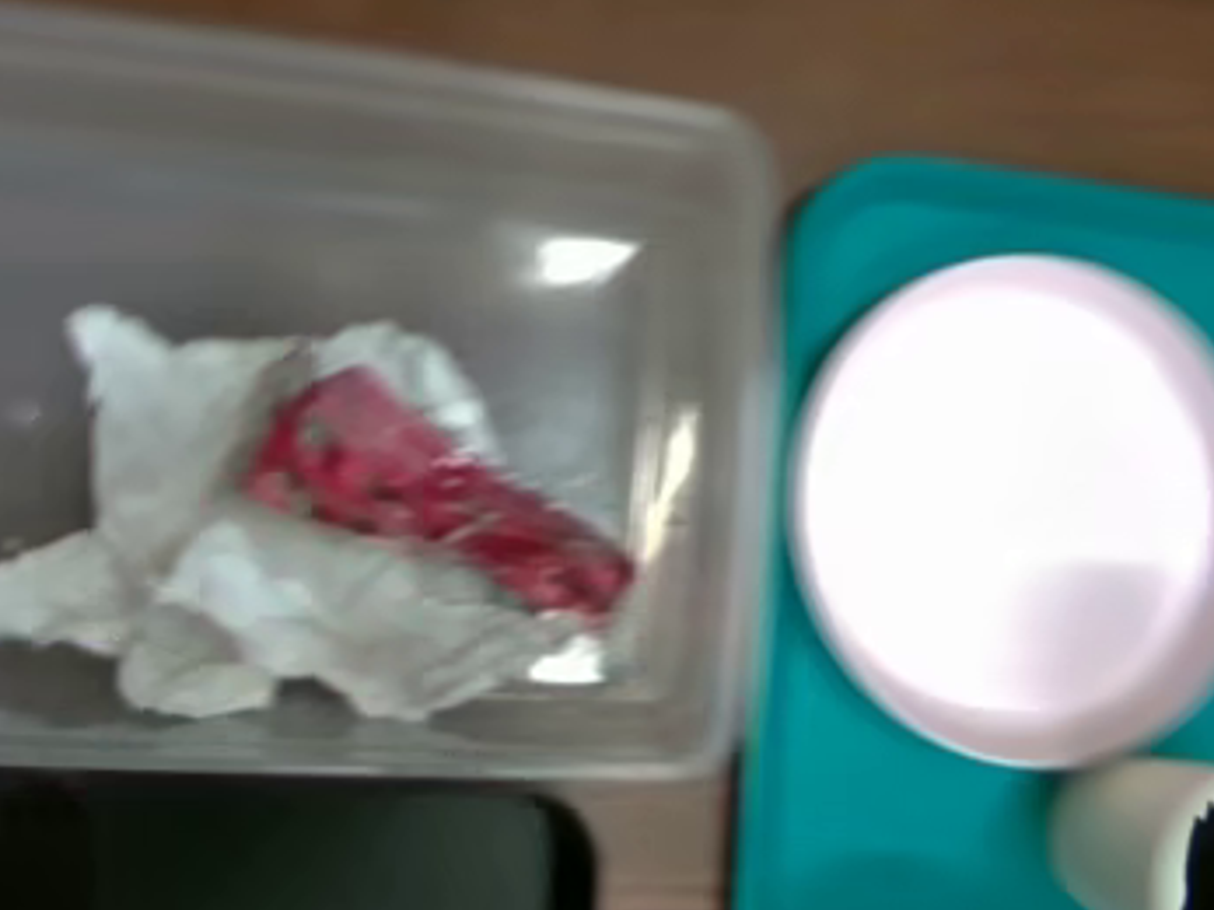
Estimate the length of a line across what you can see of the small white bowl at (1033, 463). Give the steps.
Actual size ≈ 18.7 cm
Edges: (1032, 257), (1032, 764)
Size in pixels = 764 − 257 = 507 px
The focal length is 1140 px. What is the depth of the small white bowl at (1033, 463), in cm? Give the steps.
Distance from the camera = focal length × actual size ÷ size in pixels = 1140 × 18.7 ÷ 507 = 42.0 cm
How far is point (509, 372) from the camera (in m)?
0.402
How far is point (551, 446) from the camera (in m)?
0.403
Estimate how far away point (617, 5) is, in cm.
42.7
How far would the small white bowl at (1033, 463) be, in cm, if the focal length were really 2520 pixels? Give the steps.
Distance from the camera = focal length × actual size ÷ size in pixels = 2520 × 18.7 ÷ 507 = 92.9 cm
